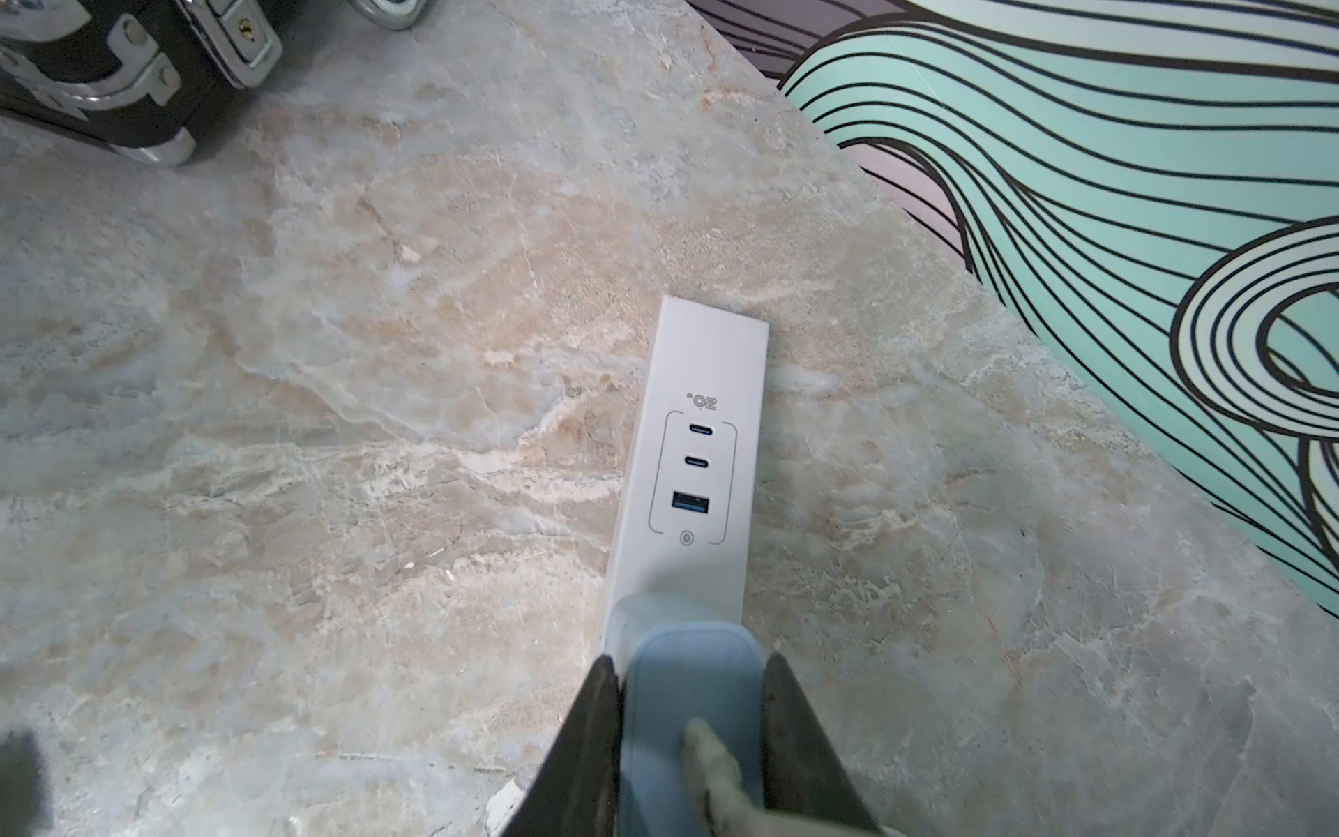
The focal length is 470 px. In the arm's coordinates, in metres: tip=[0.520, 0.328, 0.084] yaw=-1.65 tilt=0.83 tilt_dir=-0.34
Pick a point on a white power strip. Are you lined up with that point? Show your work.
White power strip: pixel (685, 507)
Going straight down, the gripper lands at: (684, 682)
Offset right in the image ≈ 0.016 m
Offset up in the image ≈ 0.041 m
Image right, in the arm's axes = (cos(yaw), sin(yaw)) = (cos(-1.65), sin(-1.65)) = (-0.079, -0.997)
Image up, in the arm's axes = (-sin(yaw), cos(yaw)) = (0.997, -0.079)
Move = offset right × image right + offset up × image up = 0.016 × (-0.079, -0.997) + 0.041 × (0.997, -0.079) = (0.040, -0.019) m
New position = tip + move = (0.520, 0.328) + (0.040, -0.019) = (0.560, 0.309) m
Length of the move = √(0.040² + (-0.019)²) = 0.044 m
Lined up (within 0.02 m)? 0.044 ≥ 0.02, so no
